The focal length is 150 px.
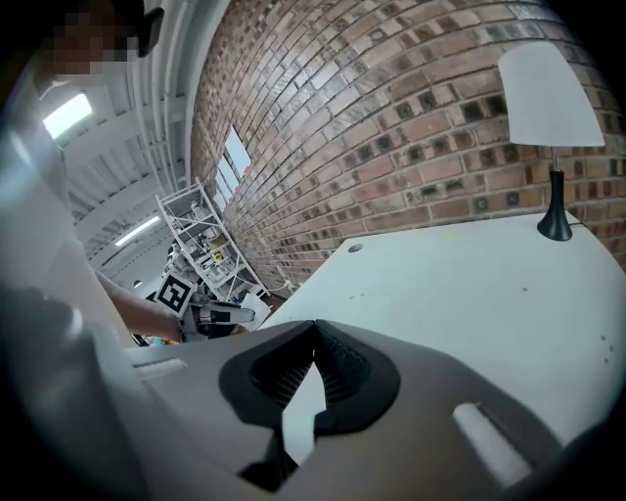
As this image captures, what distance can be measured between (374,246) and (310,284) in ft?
0.817

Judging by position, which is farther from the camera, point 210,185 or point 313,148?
point 210,185

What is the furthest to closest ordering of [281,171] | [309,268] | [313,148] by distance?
1. [309,268]
2. [281,171]
3. [313,148]

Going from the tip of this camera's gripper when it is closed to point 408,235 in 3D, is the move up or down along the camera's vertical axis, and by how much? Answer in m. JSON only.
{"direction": "up", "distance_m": 0.096}

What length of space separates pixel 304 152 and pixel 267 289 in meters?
2.047

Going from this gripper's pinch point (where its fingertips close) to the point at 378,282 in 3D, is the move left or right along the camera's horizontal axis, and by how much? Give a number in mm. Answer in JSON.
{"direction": "right", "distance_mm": 154}

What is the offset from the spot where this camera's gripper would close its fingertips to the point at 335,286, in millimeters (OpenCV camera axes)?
(64, 49, 284)

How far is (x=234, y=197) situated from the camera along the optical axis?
119.4 cm

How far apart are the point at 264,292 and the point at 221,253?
108.6cm

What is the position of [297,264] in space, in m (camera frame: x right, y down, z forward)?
(-0.129, 0.120, 1.094)

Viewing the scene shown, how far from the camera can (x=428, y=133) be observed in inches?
10.64

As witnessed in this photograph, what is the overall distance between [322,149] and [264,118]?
1.208ft

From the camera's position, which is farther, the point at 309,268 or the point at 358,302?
the point at 309,268

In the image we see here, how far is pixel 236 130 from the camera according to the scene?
2.302 ft

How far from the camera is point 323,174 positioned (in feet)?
1.823

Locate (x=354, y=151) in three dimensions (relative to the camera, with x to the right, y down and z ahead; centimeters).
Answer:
(13.1, -32.4, 42.9)

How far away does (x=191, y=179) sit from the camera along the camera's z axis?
6.710 ft

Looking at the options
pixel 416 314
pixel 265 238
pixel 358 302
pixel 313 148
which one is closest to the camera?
pixel 416 314

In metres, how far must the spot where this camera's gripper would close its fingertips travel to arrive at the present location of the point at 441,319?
0.221

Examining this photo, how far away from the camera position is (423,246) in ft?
1.135

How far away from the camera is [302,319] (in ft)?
1.096

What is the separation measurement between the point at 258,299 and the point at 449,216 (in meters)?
0.565

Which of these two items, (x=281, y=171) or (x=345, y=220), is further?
(x=281, y=171)

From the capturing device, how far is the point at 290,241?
984mm

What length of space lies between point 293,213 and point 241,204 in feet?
2.232

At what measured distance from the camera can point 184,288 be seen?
8.15 inches

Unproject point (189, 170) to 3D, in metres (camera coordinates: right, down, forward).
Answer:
(-2.149, -1.334, 1.891)
